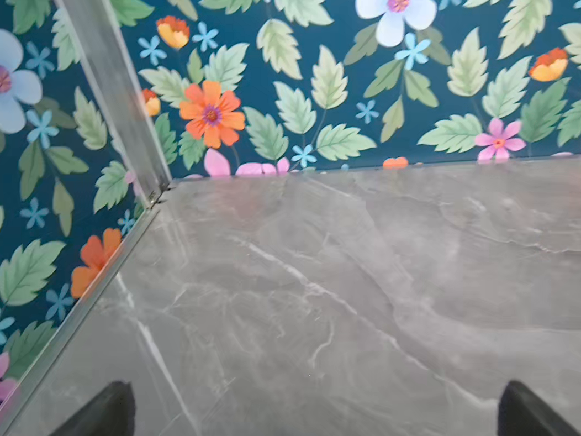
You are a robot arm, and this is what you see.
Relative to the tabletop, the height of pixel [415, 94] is 7.4 centimeters.
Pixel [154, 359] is 0.0 centimeters above the tabletop.
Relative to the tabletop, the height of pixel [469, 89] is 7.3 centimeters.
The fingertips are 15.2 centimeters off the tabletop.
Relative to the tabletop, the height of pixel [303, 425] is 0.0 centimeters.
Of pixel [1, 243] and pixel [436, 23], pixel [436, 23] is higher.
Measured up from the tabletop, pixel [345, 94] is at 8.0 centimeters.
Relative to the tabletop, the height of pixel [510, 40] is 12.4 centimeters.
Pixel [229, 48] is 14.6 centimeters above the tabletop.
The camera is 24.5 centimeters above the tabletop.
